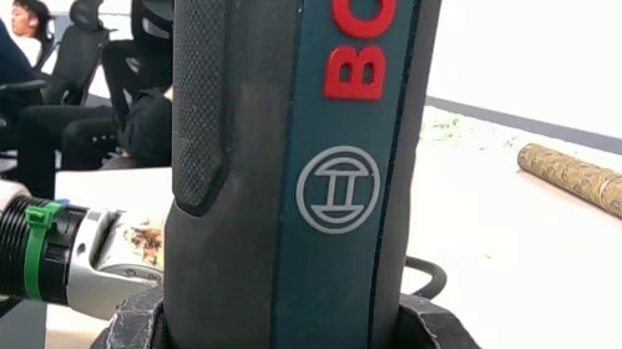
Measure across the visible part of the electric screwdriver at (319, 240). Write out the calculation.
Real size ≈ 3.4 cm
Edges: (166, 234), (405, 244)
Size in the image = √((405 − 166)² + (244 − 234)²) = 239 px
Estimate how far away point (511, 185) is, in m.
0.66
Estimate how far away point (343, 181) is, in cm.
6.2
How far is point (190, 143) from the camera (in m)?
0.07
